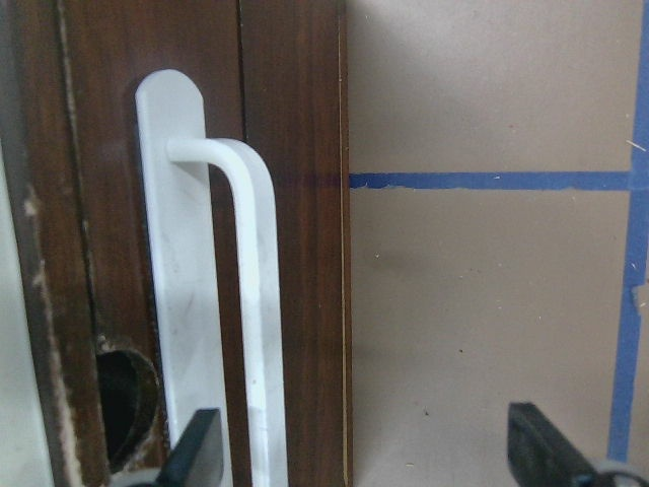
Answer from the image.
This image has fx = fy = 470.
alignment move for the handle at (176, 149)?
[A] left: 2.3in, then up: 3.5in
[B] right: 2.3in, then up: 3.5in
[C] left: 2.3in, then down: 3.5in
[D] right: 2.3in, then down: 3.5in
A
